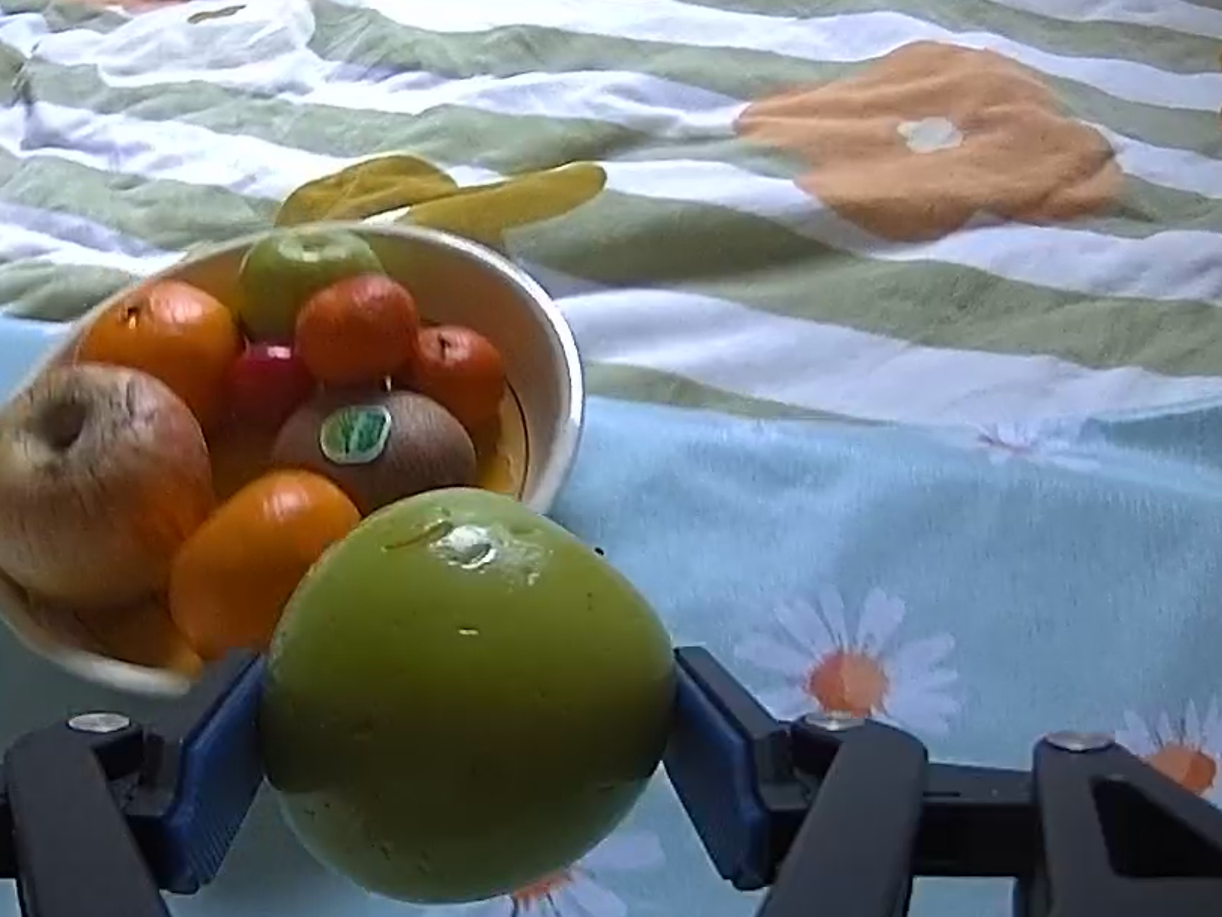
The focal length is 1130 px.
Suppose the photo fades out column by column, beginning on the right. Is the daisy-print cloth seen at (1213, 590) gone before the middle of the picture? yes
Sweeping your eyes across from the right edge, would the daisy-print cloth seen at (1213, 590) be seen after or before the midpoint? before
